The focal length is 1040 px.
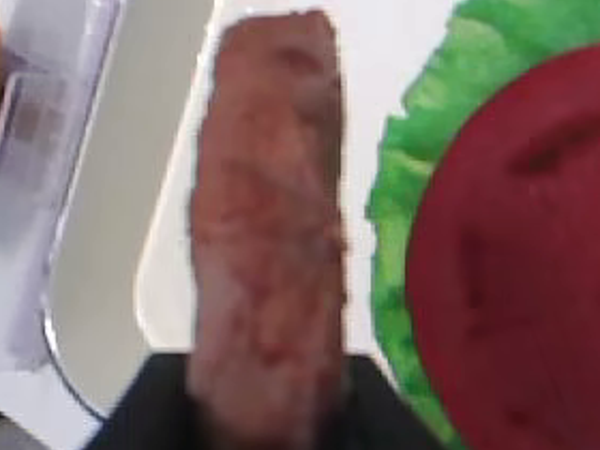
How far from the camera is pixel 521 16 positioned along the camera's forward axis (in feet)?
0.636

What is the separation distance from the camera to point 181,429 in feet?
0.326

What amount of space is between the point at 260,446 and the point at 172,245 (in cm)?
18.1

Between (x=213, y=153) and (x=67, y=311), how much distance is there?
0.563 ft

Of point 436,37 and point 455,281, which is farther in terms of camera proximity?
point 436,37

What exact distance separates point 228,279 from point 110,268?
0.181 meters

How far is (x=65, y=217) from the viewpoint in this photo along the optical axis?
0.264 meters

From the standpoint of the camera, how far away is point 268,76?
11.4cm

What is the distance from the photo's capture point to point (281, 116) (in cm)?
10.9

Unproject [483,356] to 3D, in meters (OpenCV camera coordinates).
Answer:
(0.033, 0.024, 0.189)

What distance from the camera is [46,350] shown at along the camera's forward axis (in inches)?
10.54

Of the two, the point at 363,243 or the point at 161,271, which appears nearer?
the point at 363,243

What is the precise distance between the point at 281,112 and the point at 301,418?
32 millimetres

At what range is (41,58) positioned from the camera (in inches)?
11.90

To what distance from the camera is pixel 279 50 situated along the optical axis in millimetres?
118

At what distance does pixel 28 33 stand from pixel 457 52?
6.18 inches

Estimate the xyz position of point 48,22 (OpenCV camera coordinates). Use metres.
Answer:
(-0.074, -0.059, 0.303)

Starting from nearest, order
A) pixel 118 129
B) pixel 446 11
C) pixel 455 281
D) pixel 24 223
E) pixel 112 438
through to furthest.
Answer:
pixel 112 438, pixel 455 281, pixel 446 11, pixel 118 129, pixel 24 223

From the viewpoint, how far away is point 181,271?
276 mm

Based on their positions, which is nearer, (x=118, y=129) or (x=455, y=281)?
(x=455, y=281)

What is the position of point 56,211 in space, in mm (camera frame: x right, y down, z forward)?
(-67, -4, 286)

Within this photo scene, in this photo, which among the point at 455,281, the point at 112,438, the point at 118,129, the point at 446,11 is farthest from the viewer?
the point at 118,129

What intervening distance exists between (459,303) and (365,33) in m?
0.077
